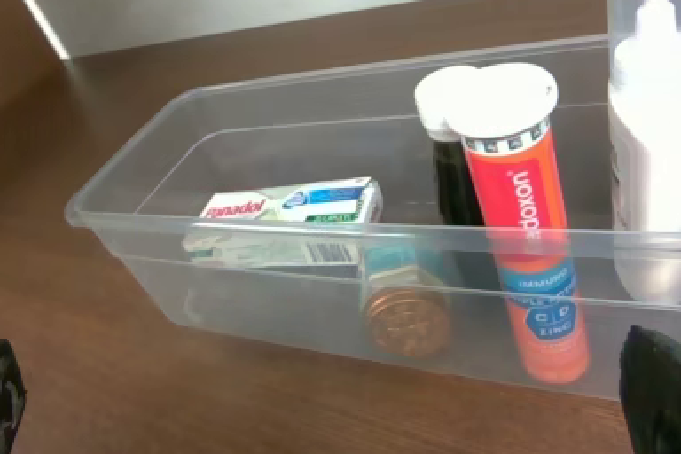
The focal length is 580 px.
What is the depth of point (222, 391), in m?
0.303
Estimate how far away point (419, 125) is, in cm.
33.0
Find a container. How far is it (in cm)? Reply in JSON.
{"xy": [311, 126], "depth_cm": 37.0}
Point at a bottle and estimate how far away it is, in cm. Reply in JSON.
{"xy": [658, 89], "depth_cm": 20.2}
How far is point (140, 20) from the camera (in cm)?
91.1
